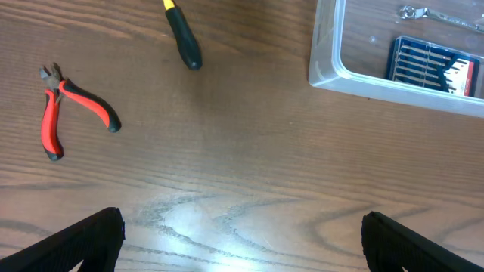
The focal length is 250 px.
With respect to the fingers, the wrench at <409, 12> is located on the right.
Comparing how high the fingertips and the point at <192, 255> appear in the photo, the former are higher.
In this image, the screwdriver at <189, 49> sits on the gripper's left.
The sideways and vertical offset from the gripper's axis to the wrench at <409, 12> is 9.2 inches right and 3.1 inches up.
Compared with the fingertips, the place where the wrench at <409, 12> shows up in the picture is higher.
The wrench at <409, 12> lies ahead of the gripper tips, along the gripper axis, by 12.4 inches.
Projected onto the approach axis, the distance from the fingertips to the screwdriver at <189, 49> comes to 9.4 inches.
